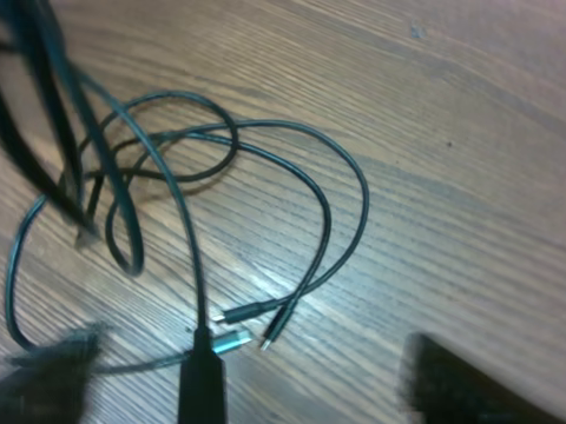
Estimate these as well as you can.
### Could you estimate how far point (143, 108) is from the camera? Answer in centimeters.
29.1

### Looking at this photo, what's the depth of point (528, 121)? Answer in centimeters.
30.1

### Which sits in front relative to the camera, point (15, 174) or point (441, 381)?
point (441, 381)

